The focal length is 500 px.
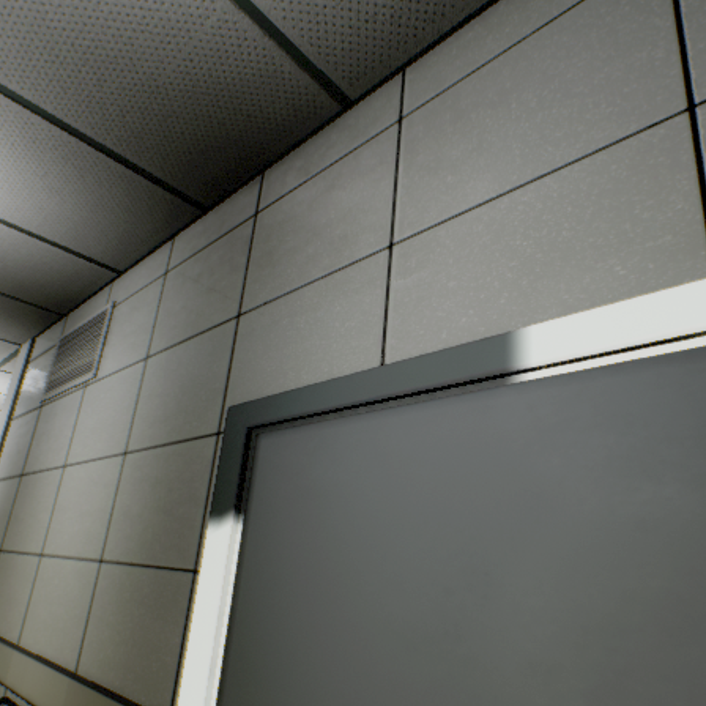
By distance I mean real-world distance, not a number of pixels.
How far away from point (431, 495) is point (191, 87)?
1.74 metres

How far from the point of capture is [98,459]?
271 cm

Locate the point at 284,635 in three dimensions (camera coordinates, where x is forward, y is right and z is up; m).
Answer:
(1.30, -0.18, -0.76)

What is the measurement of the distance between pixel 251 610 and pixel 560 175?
143 cm

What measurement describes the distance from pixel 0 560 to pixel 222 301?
2505 mm

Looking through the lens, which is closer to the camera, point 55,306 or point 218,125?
point 218,125

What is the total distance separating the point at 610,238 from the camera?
1.04 m

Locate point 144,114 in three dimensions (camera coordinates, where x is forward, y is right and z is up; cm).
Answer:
(217, -79, 91)

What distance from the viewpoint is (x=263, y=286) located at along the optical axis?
6.74 feet

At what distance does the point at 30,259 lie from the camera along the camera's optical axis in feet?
10.9

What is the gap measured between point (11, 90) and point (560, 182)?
82.6 inches

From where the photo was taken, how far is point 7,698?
2.45m

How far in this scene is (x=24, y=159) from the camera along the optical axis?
251 centimetres

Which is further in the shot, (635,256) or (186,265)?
(186,265)

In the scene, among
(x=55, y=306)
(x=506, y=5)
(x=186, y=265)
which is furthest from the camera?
(x=55, y=306)

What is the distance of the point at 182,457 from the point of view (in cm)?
207

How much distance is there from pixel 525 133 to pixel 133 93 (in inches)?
59.6

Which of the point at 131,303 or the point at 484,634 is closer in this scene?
the point at 484,634

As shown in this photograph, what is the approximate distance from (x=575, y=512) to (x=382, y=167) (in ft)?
4.23

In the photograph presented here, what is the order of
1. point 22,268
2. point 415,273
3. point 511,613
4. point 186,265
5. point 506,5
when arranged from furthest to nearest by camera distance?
point 22,268 → point 186,265 → point 506,5 → point 415,273 → point 511,613

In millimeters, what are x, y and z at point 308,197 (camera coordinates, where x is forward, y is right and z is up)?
(2035, -157, 582)

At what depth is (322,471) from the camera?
1.42m

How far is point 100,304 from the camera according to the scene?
3.56 meters
